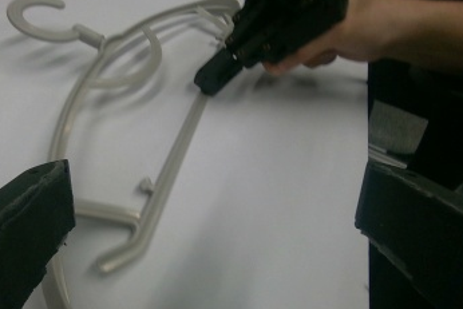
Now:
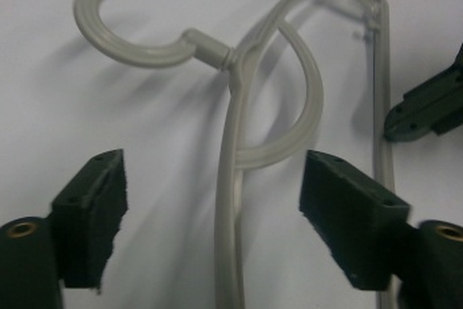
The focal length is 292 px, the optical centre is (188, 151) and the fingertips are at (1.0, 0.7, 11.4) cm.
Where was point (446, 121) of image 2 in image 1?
[225, 73]
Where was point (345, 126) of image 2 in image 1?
[182, 87]
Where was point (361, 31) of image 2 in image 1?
[216, 41]
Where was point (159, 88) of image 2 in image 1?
[64, 63]
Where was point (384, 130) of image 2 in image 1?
[197, 84]
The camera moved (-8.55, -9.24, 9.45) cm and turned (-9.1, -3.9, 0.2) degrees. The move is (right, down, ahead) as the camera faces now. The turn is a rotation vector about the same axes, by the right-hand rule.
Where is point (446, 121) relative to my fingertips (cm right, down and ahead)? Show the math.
In image 1: (225, 73)
Lens distortion: small
With the camera's turn undone = (225, 73) rotated by (9.1, 3.9, -0.2) degrees = (248, 19)
Disparity in x = 248 - 446 = -198 px
Pixels from centre = 248 - 188 = 60 px
Depth = (focal length * move right - pixels from centre * move ahead) / disparity = (292 * (-8.55) - 60 * 9.45) / (-198) = (-2496.6 - 567) / (-198) = -3063.6 / (-198) = 15.5 cm
Right of the camera = (x - centre x) * depth / focal length = (446 - 188) * 15.5 / 292 = 13.7 cm
Down from the camera = (y - centre y) * depth / focal length = (121 - 151) * 15.5 / 292 = -1.6 cm
Offset = (right, down, depth) - fingertips = (13.7, -1.6, 15.5) - (1.0, 0.7, 11.4) = (12.7, -2.3, 4.1) cm
Is that point where the fingertips would close? no
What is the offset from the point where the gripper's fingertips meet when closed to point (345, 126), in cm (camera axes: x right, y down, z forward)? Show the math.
In image 1: (182, 87)
Lens distortion: small
With the camera's turn undone = (182, 87) rotated by (9.1, 3.9, -0.2) degrees = (202, 36)
Disparity in x = 202 - 345 = -143 px
Pixels from centre = 202 - 188 = 14 px
Depth = (focal length * move right - pixels from centre * move ahead) / disparity = (292 * (-8.55) - 14 * 9.45) / (-143) = (-2496.6 - 132.3) / (-143) = -2628.9 / (-143) = 18.4 cm
Right of the camera = (x - centre x) * depth / focal length = (345 - 188) * 18.4 / 292 = 9.9 cm
Down from the camera = (y - centre y) * depth / focal length = (126 - 151) * 18.4 / 292 = -1.6 cm
Offset = (right, down, depth) - fingertips = (9.9, -1.6, 18.4) - (1.0, 0.7, 11.4) = (8.9, -2.3, 7.0) cm
Is that point where the fingertips would close? no
